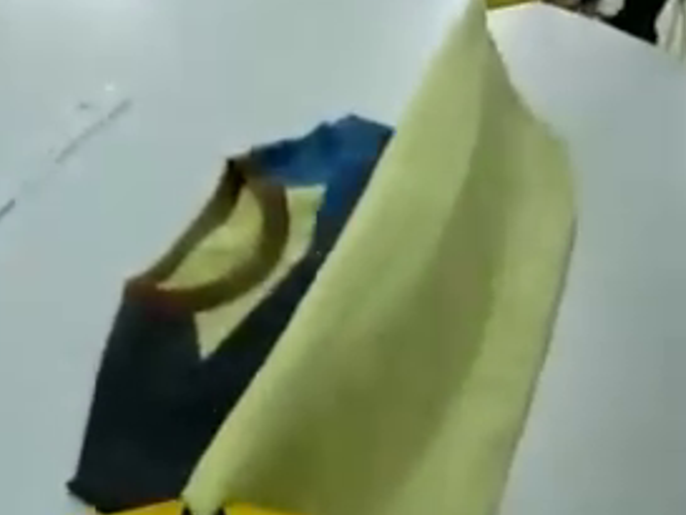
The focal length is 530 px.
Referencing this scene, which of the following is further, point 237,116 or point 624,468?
point 237,116

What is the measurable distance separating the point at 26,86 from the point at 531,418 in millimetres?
554

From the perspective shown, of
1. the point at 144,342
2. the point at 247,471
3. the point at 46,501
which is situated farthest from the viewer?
the point at 144,342

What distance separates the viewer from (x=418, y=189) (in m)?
0.20

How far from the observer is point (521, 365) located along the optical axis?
0.891 ft

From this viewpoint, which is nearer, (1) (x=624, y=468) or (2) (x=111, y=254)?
(1) (x=624, y=468)

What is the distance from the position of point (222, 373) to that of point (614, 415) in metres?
0.23

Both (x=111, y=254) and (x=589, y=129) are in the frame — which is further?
(x=589, y=129)

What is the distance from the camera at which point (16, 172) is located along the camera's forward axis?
387 mm

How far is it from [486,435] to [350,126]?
10.50 inches

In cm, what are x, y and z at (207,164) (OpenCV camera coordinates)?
(-10.2, -7.2, 39.4)

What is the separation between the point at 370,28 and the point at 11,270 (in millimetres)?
436

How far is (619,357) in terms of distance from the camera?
30.3cm

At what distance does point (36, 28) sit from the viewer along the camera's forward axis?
0.57 meters

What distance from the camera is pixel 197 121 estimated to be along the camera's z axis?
429mm

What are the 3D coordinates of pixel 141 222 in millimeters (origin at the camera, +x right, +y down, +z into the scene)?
(-139, -26, 353)

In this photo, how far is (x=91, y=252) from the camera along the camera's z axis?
33.4 cm

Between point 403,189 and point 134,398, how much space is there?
18.1cm

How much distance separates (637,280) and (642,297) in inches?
0.60

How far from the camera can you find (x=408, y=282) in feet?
0.58

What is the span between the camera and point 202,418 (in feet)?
0.85

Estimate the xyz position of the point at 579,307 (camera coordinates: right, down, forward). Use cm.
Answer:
(15.7, 3.0, 32.5)

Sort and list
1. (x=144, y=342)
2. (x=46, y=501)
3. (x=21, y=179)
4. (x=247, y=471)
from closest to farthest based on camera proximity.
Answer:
(x=247, y=471) → (x=46, y=501) → (x=144, y=342) → (x=21, y=179)
